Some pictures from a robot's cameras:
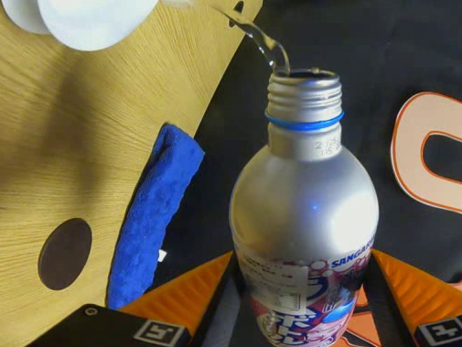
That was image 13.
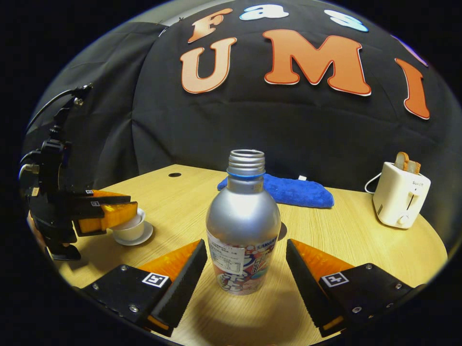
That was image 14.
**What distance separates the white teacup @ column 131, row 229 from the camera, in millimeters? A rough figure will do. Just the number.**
198

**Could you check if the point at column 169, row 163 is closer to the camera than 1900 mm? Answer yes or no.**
Yes.

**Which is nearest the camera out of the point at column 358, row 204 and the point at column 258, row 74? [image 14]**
point at column 358, row 204

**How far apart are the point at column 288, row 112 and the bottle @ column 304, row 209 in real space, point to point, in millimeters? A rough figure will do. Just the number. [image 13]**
34

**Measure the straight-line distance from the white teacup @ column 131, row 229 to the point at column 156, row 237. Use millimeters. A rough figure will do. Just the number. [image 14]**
60

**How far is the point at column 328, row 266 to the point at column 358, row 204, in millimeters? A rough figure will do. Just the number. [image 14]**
407

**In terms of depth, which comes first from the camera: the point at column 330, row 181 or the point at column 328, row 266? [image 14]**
point at column 328, row 266

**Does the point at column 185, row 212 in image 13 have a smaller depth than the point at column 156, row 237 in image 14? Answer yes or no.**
No.

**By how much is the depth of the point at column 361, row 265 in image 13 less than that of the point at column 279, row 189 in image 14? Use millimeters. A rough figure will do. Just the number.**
323

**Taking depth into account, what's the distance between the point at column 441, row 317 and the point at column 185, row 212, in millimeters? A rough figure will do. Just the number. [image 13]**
498

